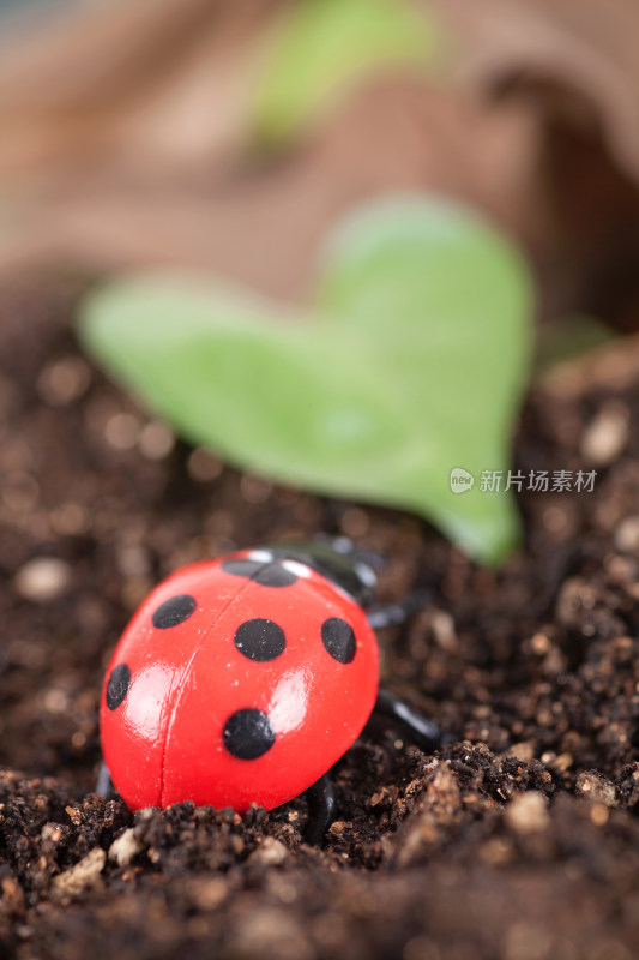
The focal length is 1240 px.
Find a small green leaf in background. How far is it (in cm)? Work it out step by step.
Pixel: (347, 366)
Edges: (84, 341), (523, 381)
Span in the image = sqrt((523 - 84)^2 + (381 - 341)^2) = 441 px
Physical span ≈ 2.2 cm
Depth = focal length * physical span / span in the image = 1240 * 2.2 / 441 = 6.2 cm
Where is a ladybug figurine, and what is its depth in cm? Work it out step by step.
Pixel: (248, 683)
Edges: (97, 786), (416, 599)
Span in the image = sqrt((416 - 97)^2 + (786 - 599)^2) = 370 px
Physical span ≈ 1.3 cm
Depth = focal length * physical span / span in the image = 1240 * 1.3 / 370 = 4.4 cm
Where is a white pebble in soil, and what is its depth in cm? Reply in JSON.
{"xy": [606, 435], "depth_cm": 5.9}
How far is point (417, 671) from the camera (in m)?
0.05
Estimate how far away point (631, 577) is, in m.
0.05
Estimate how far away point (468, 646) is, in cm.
5.3
